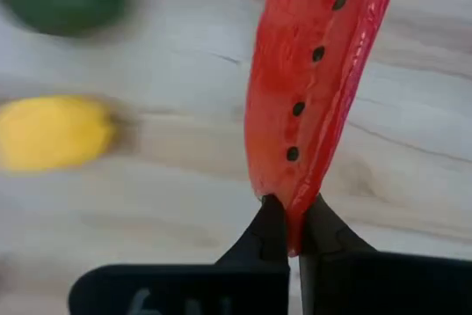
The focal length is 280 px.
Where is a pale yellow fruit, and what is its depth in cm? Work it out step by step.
Pixel: (48, 133)
Endpoints: (45, 97), (54, 167)
Apparent size = sqrt((54 - 45)^2 + (167 - 97)^2) = 71 px
Actual size ≈ 4.2 cm
Depth = focal length * actual size / apparent size = 280 * 4.2 / 71 = 16.6 cm
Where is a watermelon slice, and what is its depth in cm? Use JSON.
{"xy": [308, 117], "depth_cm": 9.2}
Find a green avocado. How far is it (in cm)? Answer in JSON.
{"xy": [68, 17], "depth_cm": 15.8}
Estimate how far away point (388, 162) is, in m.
0.23
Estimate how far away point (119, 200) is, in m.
0.21
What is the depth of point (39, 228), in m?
0.21
